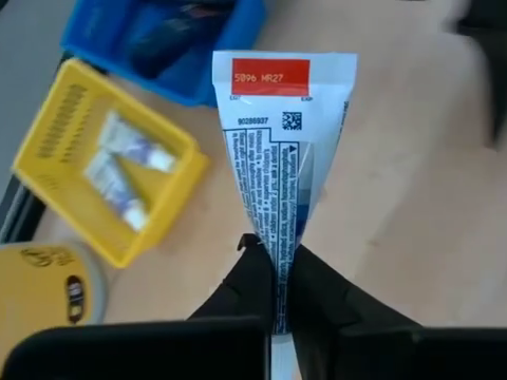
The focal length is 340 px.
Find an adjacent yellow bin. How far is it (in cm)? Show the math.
Location: (58, 149)
Edges: (35, 121), (176, 216)
Span in pixels = √((176 − 35)² + (216 − 121)²) = 170 px
Physical span ≈ 15.0 cm
Distance = focal length × physical span / span in pixels = 340 × 15.0 / 170 = 30.0 cm
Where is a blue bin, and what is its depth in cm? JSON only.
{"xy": [110, 22], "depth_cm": 31.5}
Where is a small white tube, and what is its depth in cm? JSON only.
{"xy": [121, 140], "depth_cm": 31.8}
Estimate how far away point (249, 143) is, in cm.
8.4
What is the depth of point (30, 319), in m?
0.252
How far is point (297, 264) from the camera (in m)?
0.087
